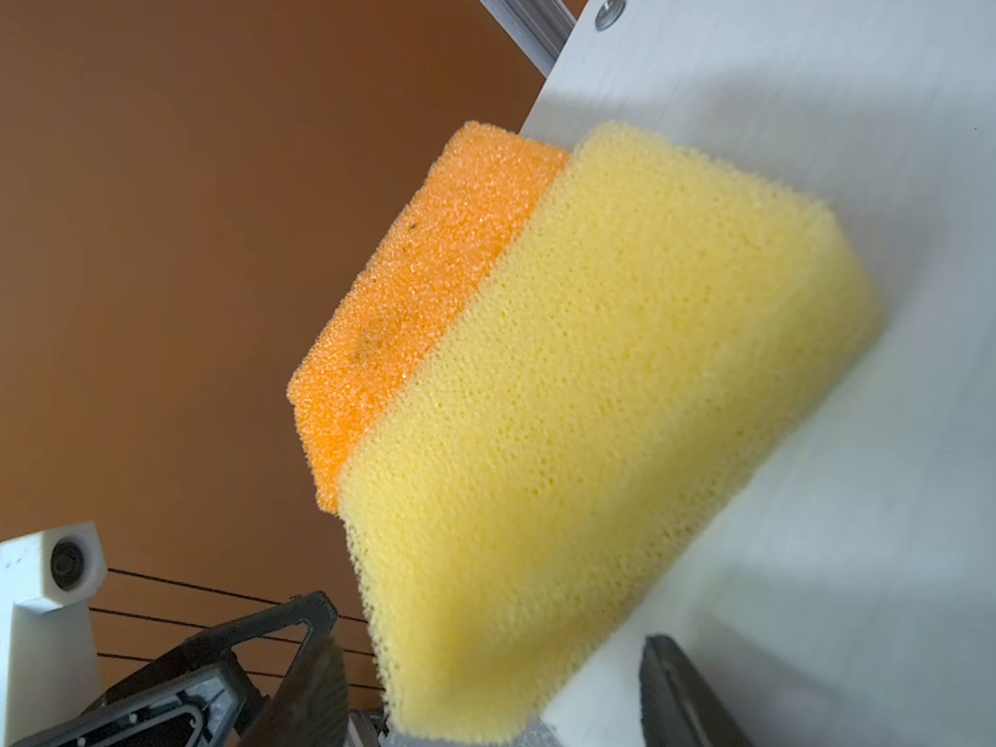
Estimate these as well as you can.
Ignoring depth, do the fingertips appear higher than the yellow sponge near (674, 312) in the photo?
No.
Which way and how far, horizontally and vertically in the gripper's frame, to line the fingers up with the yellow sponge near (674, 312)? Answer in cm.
Move 3 centimetres right and 5 centimetres up.
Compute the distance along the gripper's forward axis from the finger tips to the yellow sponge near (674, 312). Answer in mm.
That'd be 27 millimetres.
